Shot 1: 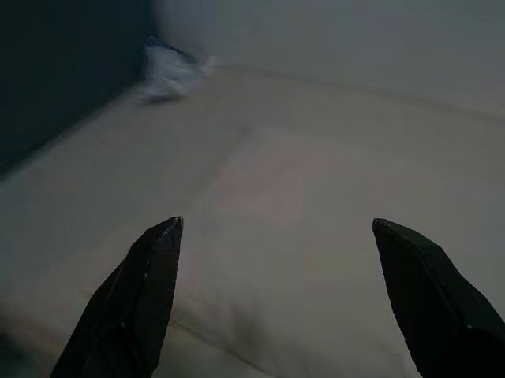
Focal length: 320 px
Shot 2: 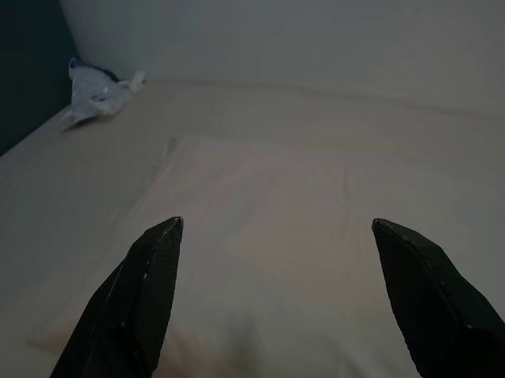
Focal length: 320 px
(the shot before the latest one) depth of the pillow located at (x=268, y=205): 40.5 centimeters
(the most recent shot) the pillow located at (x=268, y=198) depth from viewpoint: 43.3 centimeters
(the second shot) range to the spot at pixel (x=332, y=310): 32.2 centimeters
